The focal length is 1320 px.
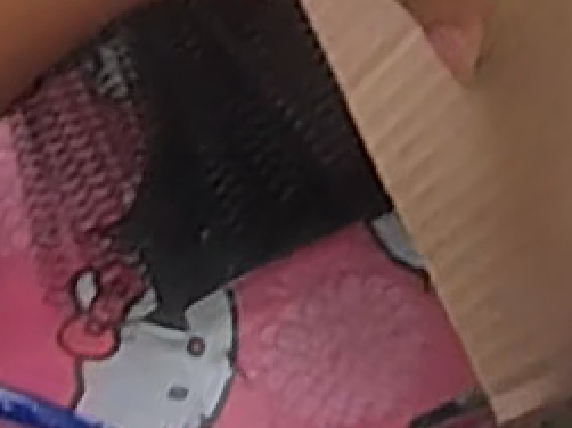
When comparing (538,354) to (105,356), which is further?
(105,356)

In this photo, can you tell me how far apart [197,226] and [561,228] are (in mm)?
241

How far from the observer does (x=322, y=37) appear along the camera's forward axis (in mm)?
424

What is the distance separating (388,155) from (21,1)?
13.7cm

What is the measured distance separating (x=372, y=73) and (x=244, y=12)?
0.162m

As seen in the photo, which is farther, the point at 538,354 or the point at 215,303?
the point at 215,303

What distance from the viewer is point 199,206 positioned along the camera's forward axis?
0.567m

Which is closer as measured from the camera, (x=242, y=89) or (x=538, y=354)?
(x=538, y=354)

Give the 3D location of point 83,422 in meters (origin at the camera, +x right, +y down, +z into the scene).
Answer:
(-0.084, 0.086, 0.553)

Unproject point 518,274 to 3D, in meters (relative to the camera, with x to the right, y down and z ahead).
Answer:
(0.066, 0.017, 0.371)

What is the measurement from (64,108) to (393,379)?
185mm

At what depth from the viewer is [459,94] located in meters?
0.372

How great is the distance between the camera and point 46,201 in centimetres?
57.3

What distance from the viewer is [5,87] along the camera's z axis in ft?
1.101

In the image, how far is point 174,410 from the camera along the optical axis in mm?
555

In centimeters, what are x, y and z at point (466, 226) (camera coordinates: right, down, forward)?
(5.3, 0.4, 38.5)

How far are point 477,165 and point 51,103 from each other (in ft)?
0.865

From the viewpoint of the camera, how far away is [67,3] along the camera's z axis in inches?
12.62

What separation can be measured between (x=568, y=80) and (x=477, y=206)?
0.054 meters

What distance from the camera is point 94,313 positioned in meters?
0.564

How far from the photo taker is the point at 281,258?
563 millimetres
